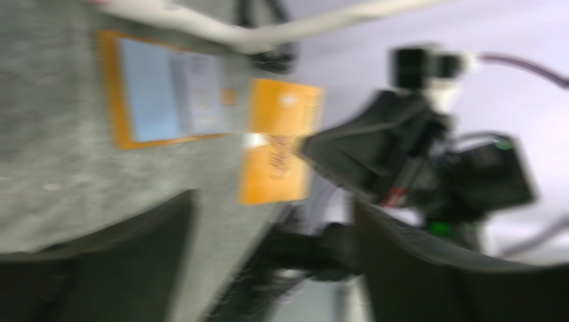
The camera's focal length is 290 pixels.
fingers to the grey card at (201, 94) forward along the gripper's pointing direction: 19.4 centimetres
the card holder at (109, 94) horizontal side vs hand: Left
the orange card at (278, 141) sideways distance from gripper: 0.2 centimetres to the right
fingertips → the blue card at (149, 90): 20.1 centimetres
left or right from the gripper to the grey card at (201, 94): Left
